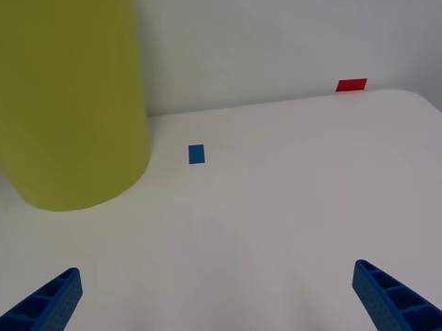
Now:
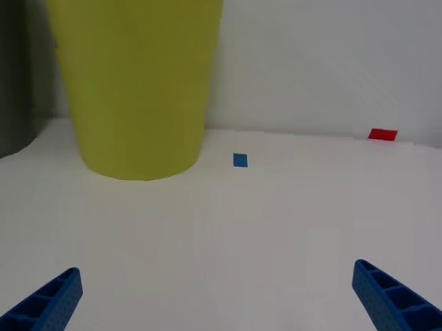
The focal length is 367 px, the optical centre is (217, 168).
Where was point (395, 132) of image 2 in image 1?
[365, 80]
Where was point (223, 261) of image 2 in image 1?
[185, 302]
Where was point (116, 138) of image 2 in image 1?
[43, 171]
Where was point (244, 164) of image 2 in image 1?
[201, 159]
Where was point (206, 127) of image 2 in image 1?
[156, 114]
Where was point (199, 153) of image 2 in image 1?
[149, 155]
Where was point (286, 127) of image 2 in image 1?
[244, 97]
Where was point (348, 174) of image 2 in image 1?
[316, 148]
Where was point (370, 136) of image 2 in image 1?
[338, 89]
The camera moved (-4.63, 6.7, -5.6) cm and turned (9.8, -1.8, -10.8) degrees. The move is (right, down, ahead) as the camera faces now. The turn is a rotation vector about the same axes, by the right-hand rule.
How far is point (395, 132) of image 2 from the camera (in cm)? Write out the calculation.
In image 1: (365, 80)
Lens distortion: small
Without the rotation = (365, 80) rotated by (-9.8, 1.8, 10.8) degrees = (384, 173)
Parallax in y = 173 - 132 = 41 px
Pixels from centre = 173 - 168 = 5 px
Depth = (focal length * move down - pixels from centre * move ahead) / parallax = (367 * 6.7 - 5 * (-5.6)) / 41 = (2458.9 - (-28)) / 41 = 2486.9 / 41 = 60.7 cm
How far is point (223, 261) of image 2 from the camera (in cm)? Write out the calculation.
In image 1: (185, 302)
Lens distortion: small
Without the rotation = (185, 302) rotated by (-9.8, 1.8, 10.8) degrees = (162, 369)
Parallax in y = 369 - 261 = 108 px
Pixels from centre = 369 - 168 = 201 px
Depth = (focal length * move down - pixels from centre * move ahead) / parallax = (367 * 6.7 - 201 * (-5.6)) / 108 = (2458.9 - (-1125.6)) / 108 = 3584.5 / 108 = 33.2 cm
